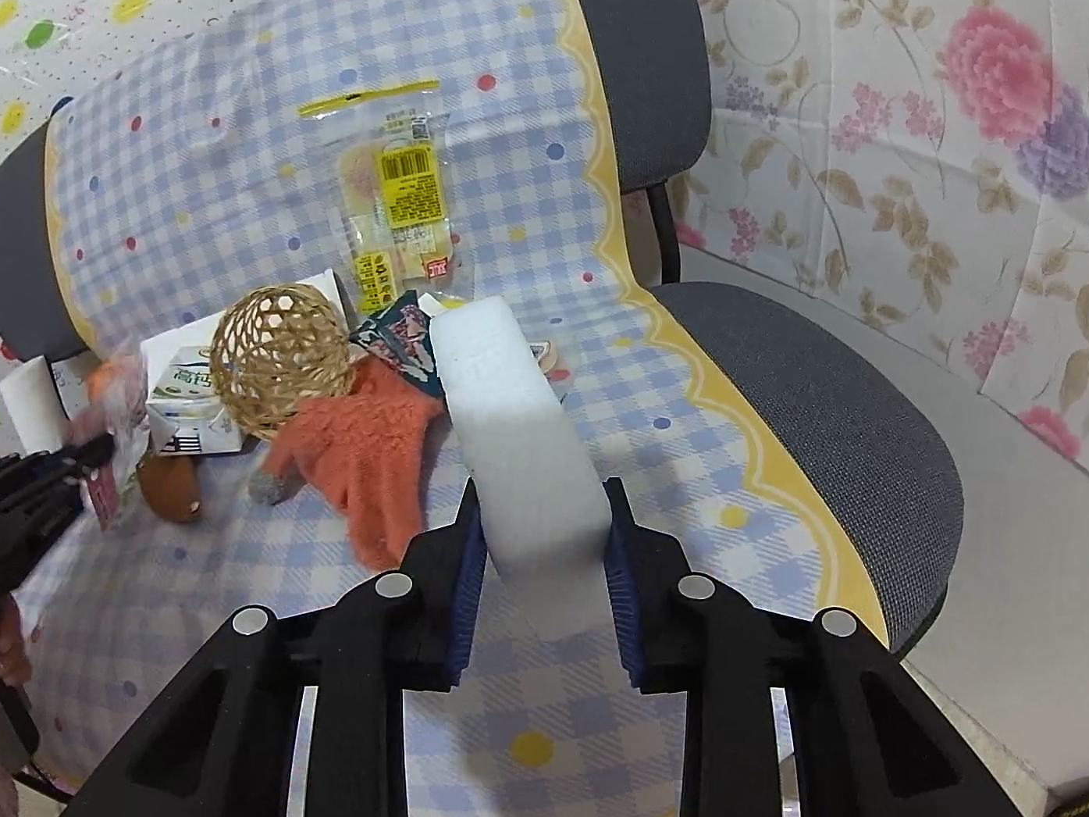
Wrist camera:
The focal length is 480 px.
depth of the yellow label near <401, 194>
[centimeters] 37 cm
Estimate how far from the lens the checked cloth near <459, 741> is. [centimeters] 14 cm
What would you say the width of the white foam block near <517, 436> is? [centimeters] 3 cm
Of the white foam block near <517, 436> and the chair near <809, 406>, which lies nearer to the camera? the white foam block
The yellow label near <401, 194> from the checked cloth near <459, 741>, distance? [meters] 0.38 m
